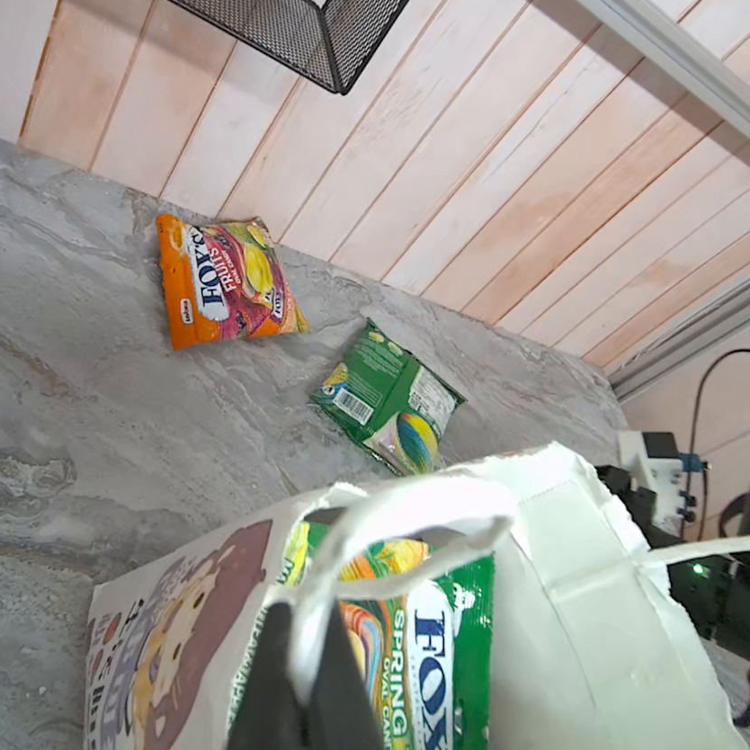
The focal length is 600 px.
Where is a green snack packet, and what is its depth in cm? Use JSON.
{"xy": [381, 395], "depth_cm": 59.2}
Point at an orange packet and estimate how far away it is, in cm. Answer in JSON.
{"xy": [225, 286], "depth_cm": 55.5}
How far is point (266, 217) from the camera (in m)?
0.664
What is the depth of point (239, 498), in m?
0.479
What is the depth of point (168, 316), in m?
0.532
